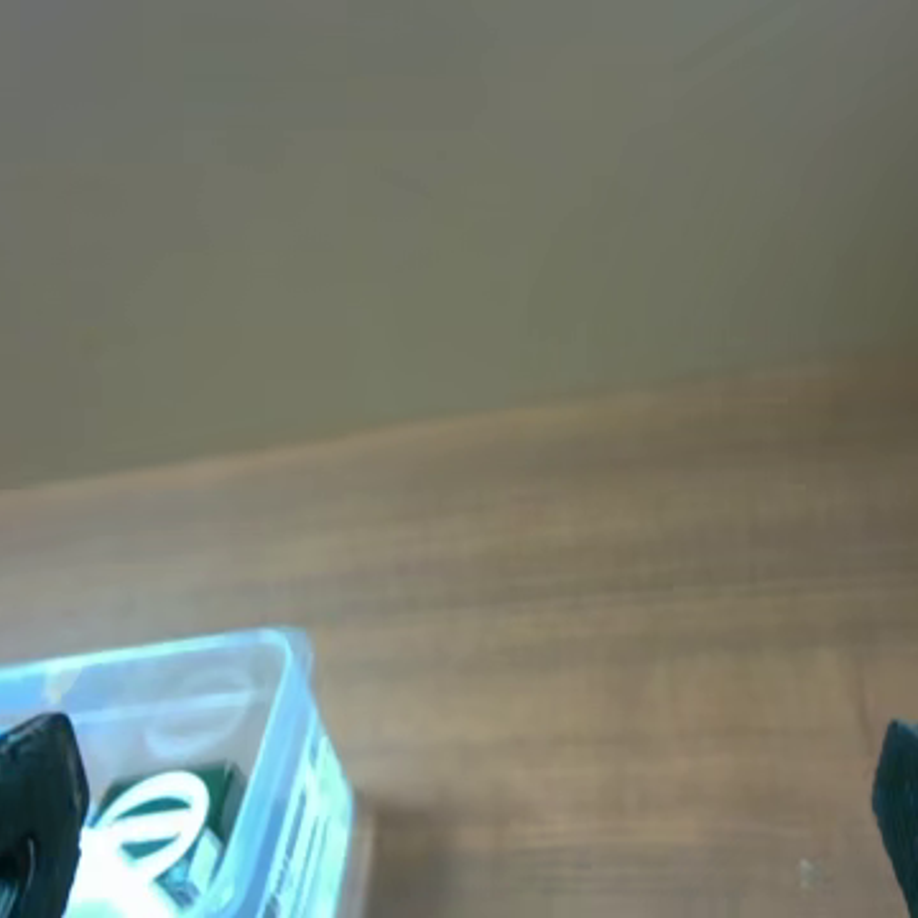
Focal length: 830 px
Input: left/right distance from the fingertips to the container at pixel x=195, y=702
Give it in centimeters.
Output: 14.3 centimeters left
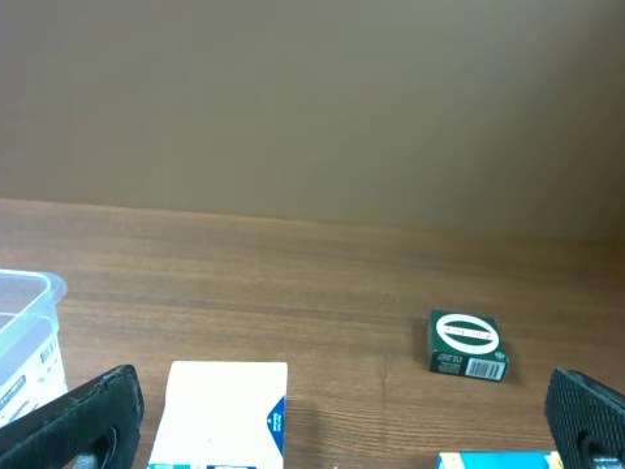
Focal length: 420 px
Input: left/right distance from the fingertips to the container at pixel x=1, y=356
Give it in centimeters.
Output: 18.5 centimeters left
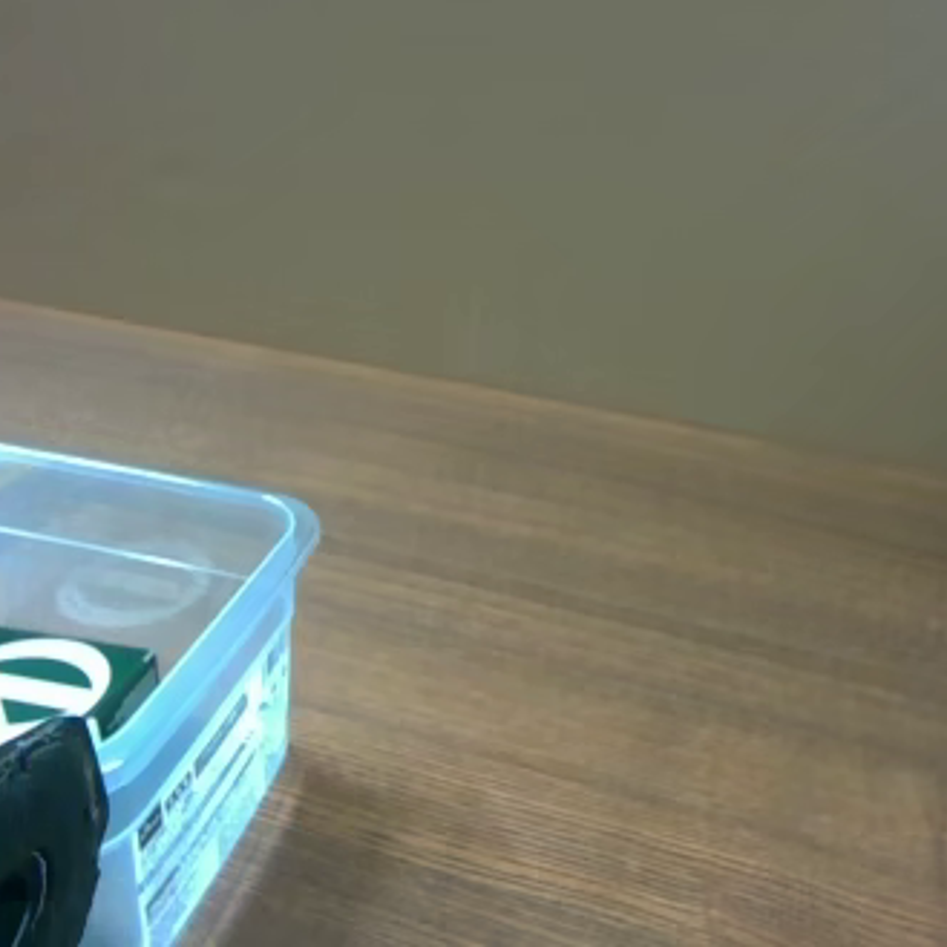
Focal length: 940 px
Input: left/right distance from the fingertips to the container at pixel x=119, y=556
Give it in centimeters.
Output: 16.5 centimeters left
